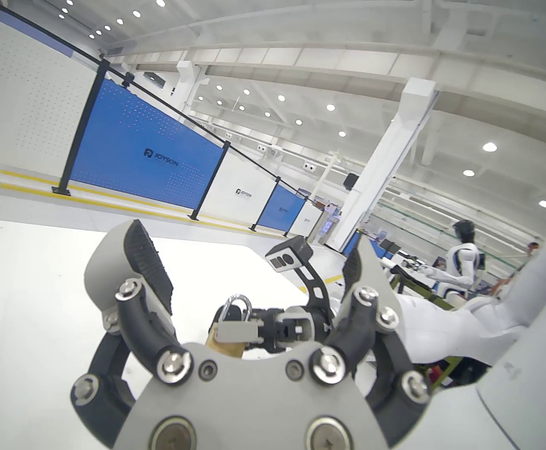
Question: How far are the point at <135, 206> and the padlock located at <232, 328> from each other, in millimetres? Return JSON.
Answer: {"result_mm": 2387}

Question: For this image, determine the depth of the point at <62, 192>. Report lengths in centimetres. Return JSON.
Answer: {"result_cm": 166.5}

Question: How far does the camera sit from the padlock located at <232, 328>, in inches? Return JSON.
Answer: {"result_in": 8.7}

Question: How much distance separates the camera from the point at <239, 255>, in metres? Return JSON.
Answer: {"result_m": 0.805}

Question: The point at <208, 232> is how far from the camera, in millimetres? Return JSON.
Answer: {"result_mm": 2672}

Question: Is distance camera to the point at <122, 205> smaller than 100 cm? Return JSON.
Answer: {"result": false}

